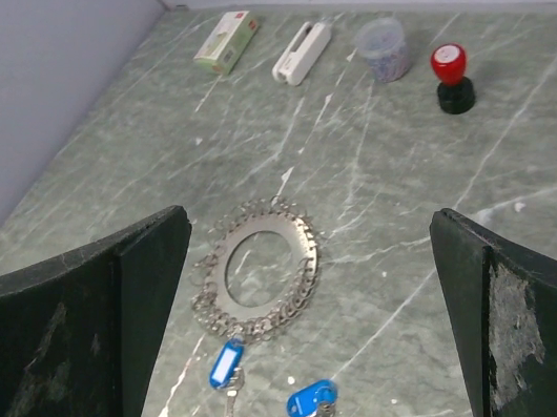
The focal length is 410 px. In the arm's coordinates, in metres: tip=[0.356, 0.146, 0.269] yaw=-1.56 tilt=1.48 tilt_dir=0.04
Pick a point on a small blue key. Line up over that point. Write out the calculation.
Small blue key: pixel (225, 367)
Spot straight below the gripper: (441, 343)
Gap right in the picture ~ -0.212 m
Gap up in the picture ~ -0.009 m
Picture right, in the arm's axes = (cos(yaw), sin(yaw)) = (cos(-1.56), sin(-1.56)) = (0.011, -1.000)
Picture up, in the arm's axes = (-sin(yaw), cos(yaw)) = (1.000, 0.011)
Move = gap right * picture right + gap up * picture up = -0.212 * (0.011, -1.000) + (-0.009) * (1.000, 0.011) = (-0.011, 0.212) m
Target = tip + move = (0.356, 0.146) + (-0.011, 0.212) = (0.345, 0.358) m
Length of the move = sqrt((-0.011)**2 + 0.212**2) = 0.212 m
Lined up to begin with (within 0.02 m)? 0.212 >= 0.02, so no
